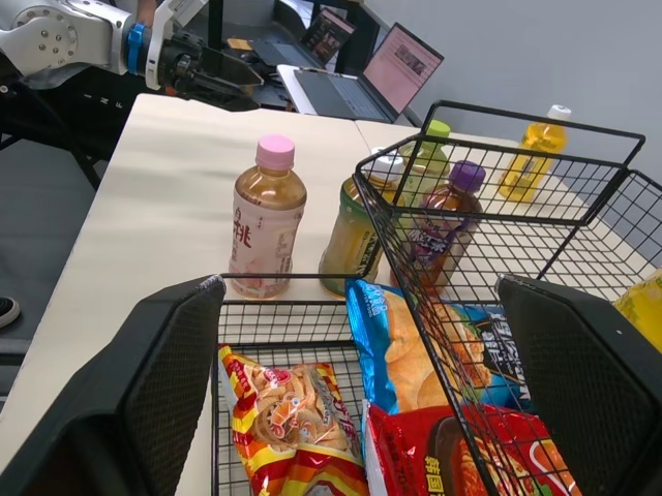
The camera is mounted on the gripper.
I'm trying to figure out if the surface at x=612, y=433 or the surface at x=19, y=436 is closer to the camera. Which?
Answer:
surface at x=612, y=433
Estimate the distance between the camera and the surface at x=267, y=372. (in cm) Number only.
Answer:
25.3
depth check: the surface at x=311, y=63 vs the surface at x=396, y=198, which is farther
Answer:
surface at x=311, y=63
